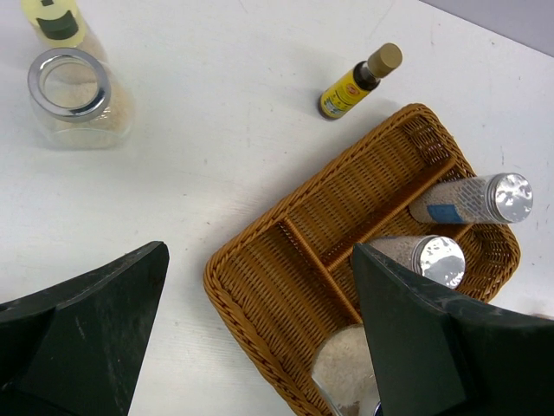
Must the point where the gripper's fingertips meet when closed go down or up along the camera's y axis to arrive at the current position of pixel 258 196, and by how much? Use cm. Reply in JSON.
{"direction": "up", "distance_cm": 3.7}

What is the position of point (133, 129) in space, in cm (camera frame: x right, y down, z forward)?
(-17.4, -10.4, 43.0)

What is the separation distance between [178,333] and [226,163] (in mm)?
226

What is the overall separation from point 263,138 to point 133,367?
39.2 cm

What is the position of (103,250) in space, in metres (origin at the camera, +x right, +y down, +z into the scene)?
(-0.202, 0.047, 0.409)

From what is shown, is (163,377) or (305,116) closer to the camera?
(163,377)

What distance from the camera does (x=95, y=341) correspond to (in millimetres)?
92

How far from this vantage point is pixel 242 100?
47.0 cm

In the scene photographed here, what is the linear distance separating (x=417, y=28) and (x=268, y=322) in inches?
20.76

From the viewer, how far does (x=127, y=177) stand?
1.388 ft

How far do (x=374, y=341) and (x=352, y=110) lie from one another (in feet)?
1.49

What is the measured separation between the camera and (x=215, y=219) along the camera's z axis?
0.45 metres

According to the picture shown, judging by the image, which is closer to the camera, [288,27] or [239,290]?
[239,290]

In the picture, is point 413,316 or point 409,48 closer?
point 413,316

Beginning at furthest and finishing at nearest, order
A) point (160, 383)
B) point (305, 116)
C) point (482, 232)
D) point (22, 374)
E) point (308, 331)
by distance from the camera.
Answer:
point (482, 232), point (305, 116), point (308, 331), point (160, 383), point (22, 374)

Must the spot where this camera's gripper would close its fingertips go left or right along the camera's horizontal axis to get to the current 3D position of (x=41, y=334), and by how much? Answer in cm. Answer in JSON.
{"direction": "left", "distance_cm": 4.3}

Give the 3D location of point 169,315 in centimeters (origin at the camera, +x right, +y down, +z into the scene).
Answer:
(-12.7, 13.0, 42.3)

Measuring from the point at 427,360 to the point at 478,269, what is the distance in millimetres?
542

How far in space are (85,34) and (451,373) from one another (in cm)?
42.3

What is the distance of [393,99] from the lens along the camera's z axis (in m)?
0.54

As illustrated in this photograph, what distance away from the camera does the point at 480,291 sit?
0.49 meters

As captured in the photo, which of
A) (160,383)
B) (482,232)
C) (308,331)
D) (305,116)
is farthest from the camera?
(482,232)

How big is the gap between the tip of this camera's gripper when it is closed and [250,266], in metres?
0.30

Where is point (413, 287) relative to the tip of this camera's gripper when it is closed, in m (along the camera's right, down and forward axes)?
(0.044, 0.004, -0.057)

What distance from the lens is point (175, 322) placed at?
425mm

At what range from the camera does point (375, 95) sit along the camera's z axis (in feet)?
1.73

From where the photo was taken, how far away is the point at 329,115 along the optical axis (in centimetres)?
48.7
